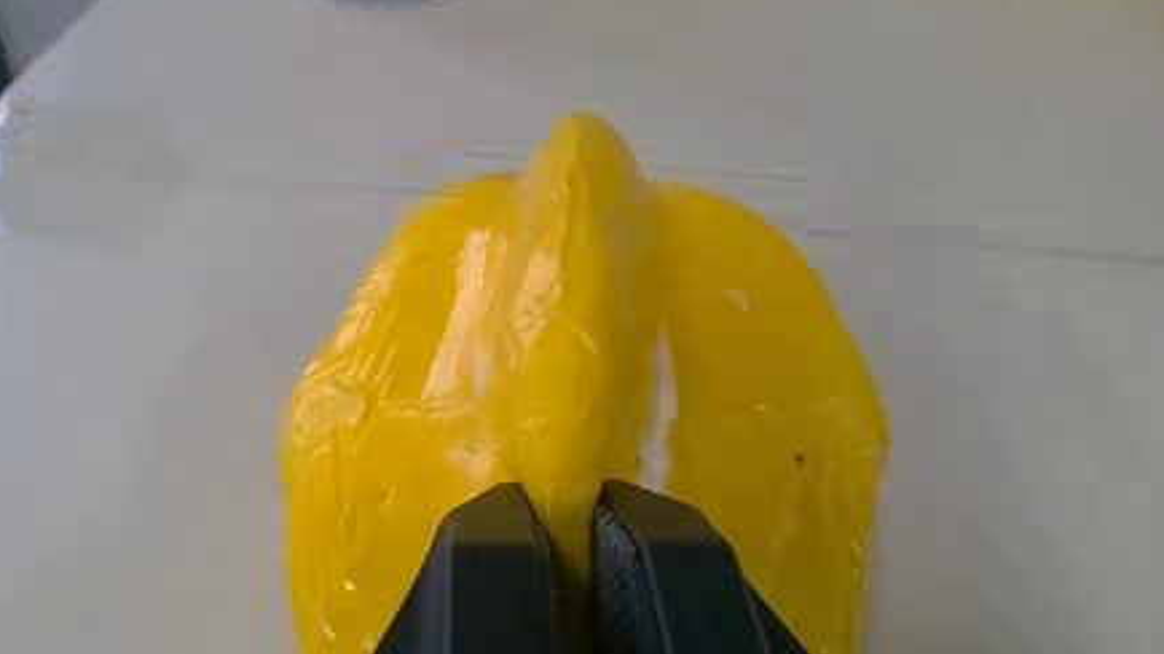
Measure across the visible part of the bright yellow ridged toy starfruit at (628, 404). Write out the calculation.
Physical size ≈ 7.2 cm
Edge pixels: (286, 433), (874, 384)
Apparent size = sqrt((874 - 286)^2 + (433 - 384)^2) = 590 px
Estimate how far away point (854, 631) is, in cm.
12.4
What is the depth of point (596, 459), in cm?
9.6
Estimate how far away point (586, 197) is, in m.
0.11
